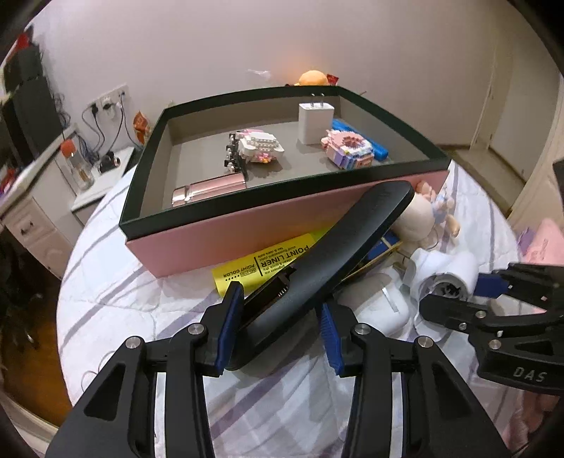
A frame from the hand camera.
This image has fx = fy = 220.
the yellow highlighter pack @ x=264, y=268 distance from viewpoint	14.2 centimetres
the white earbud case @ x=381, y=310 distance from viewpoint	11.4 centimetres
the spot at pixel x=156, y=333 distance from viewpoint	12.0 centimetres
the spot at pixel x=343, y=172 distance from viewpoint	13.0 centimetres
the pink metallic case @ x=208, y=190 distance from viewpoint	13.7 centimetres
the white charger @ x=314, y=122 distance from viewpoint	23.3 centimetres
